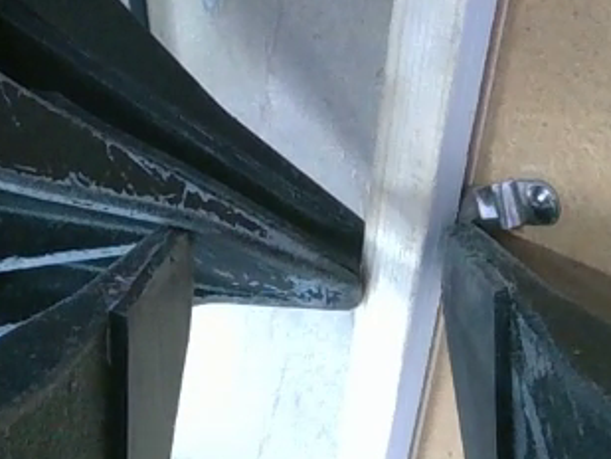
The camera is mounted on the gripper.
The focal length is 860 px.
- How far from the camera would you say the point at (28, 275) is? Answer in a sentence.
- From where the picture was taken, the point at (28, 275) is about 0.17 metres away.
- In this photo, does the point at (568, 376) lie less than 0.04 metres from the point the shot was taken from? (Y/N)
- N
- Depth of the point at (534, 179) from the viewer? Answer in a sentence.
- Measured from the camera, the point at (534, 179) is 0.13 metres away.
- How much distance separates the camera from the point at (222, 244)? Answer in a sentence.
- The range from the camera to the point at (222, 244) is 0.15 metres.
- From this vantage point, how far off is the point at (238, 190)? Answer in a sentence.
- The z-distance from the camera to the point at (238, 190) is 0.15 metres.
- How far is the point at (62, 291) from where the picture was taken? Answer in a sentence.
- The depth of the point at (62, 291) is 0.17 metres.
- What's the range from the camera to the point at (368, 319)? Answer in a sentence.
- Relative to the camera, the point at (368, 319) sits at a depth of 0.17 metres.
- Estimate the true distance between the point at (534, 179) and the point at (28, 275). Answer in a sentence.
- The segment joining the point at (534, 179) and the point at (28, 275) has a length of 0.10 metres.
